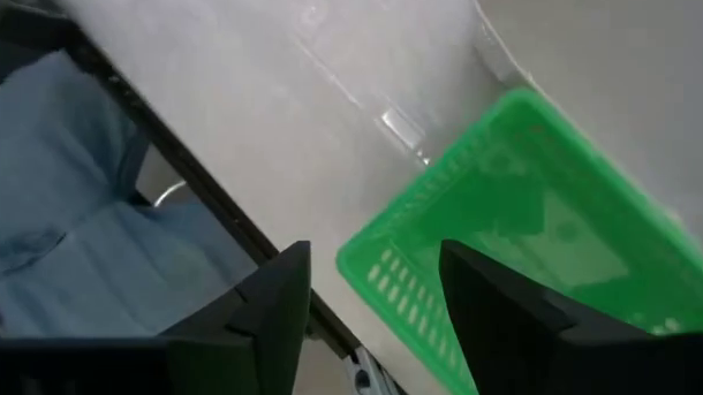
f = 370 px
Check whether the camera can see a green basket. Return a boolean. True
